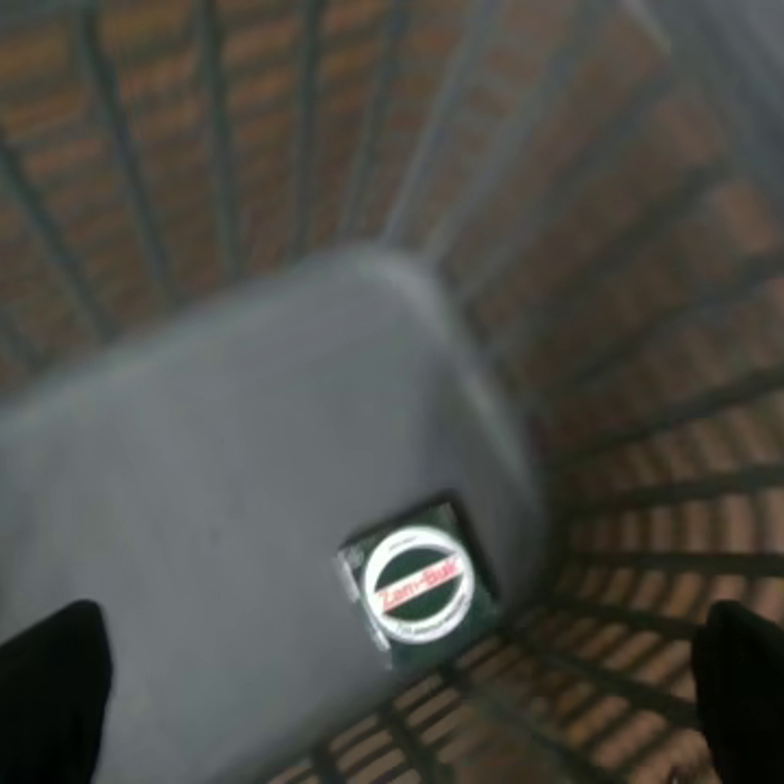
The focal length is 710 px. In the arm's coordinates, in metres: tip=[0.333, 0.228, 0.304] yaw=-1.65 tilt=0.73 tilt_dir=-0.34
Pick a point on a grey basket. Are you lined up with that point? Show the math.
Grey basket: at (743, 438)
Where the gripper would land, going straight down: (270, 590)
Error right in the image: about 0.163 m
Error up in the image: about 0.058 m
Image right, in the arm's axes = (cos(yaw), sin(yaw)) = (cos(-1.65), sin(-1.65)) = (-0.079, -0.997)
Image up, in the arm's axes = (-sin(yaw), cos(yaw)) = (0.997, -0.079)
Move = error right * image right + error up * image up = 0.163 * (-0.079, -0.997) + 0.058 * (0.997, -0.079) = (0.045, -0.167) m
Target = tip + move = (0.333, 0.228) + (0.045, -0.167) = (0.378, 0.061) m
Length of the move = sqrt(0.045^2 + (-0.167)^2) = 0.173 m
Lined up (within 0.02 m)? 0.173 >= 0.02, so no
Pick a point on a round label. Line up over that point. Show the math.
Round label: at (412, 584)
Where the gripper would land, going straight down: (270, 590)
Error right in the image: about 0.070 m
Error up in the image: about 0.004 m
Image right, in the arm's axes = (cos(yaw), sin(yaw)) = (cos(-1.65), sin(-1.65)) = (-0.079, -0.997)
Image up, in the arm's axes = (-sin(yaw), cos(yaw)) = (0.997, -0.079)
Move = error right * image right + error up * image up = 0.070 * (-0.079, -0.997) + 0.004 * (0.997, -0.079) = (-0.002, -0.070) m
Target = tip + move = (0.333, 0.228) + (-0.002, -0.070) = (0.331, 0.158) m
Length of the move = sqrt((-0.002)^2 + (-0.070)^2) = 0.070 m
Lined up to begin with (within 0.02 m)? 0.070 >= 0.02, so no
